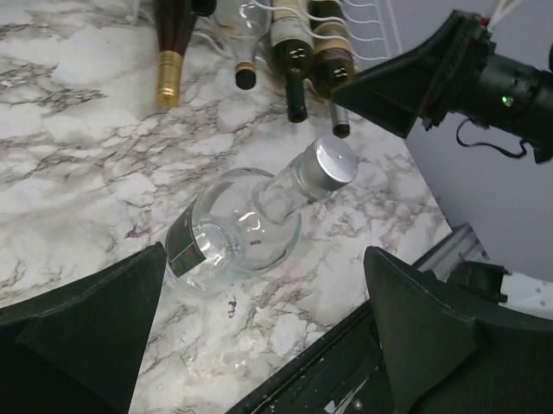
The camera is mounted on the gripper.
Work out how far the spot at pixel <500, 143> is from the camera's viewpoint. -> 64.7 cm, roughly.
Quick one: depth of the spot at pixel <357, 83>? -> Estimated at 30.3 cm.
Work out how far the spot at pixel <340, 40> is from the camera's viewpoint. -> Close to 57.3 cm.
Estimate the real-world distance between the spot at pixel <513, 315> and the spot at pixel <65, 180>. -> That's roughly 38.1 cm.
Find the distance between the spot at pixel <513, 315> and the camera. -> Roughly 7.6 cm.
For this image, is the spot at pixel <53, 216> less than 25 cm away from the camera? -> No
